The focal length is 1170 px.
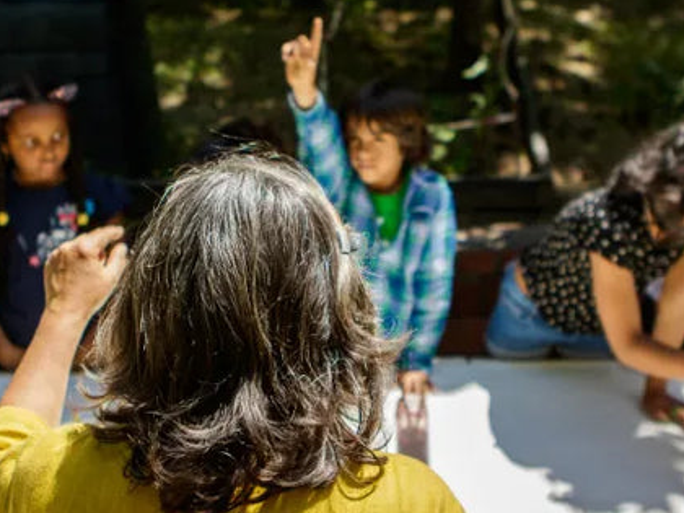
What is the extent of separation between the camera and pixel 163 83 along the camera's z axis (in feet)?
21.5

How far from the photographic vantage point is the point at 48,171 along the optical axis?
9.74ft

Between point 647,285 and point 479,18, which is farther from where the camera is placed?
point 479,18

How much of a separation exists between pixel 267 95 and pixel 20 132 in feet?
11.7

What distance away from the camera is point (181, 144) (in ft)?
19.0

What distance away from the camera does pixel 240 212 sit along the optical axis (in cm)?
128

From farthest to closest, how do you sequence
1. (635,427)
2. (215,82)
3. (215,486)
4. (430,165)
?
(215,82), (430,165), (635,427), (215,486)

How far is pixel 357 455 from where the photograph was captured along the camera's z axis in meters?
1.30

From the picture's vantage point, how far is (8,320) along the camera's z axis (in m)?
3.04

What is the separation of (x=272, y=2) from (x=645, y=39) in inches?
89.1

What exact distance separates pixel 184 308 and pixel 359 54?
559 centimetres

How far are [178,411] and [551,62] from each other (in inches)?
228

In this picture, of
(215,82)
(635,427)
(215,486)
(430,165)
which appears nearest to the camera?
(215,486)

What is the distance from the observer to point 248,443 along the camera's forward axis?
1.25 metres

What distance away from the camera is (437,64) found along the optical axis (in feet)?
21.9

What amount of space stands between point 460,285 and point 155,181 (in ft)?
4.17

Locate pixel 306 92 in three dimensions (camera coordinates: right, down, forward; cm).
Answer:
(-8, -39, 277)

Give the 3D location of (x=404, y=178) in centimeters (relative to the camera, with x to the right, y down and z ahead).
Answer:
(16, -20, 294)

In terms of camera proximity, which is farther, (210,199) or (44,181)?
(44,181)

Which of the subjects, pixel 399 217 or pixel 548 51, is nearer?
pixel 399 217

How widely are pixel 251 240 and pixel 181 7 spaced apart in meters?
6.29

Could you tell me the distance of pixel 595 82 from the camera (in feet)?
21.7

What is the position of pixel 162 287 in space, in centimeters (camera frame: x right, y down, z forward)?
(-20, 3, 130)
